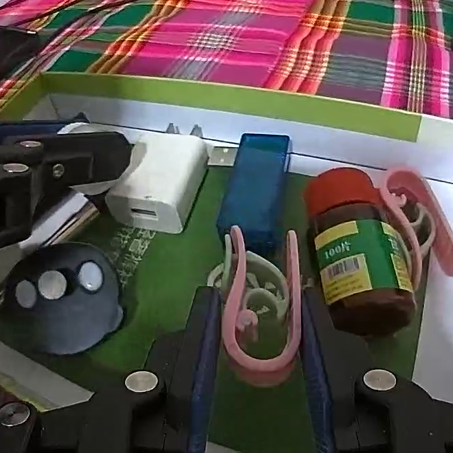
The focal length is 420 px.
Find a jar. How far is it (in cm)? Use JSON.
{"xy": [358, 255], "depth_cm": 12.2}
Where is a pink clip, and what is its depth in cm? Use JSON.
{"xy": [262, 373], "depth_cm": 10.0}
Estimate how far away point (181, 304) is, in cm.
15.1
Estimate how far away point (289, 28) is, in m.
0.281
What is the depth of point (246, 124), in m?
0.189
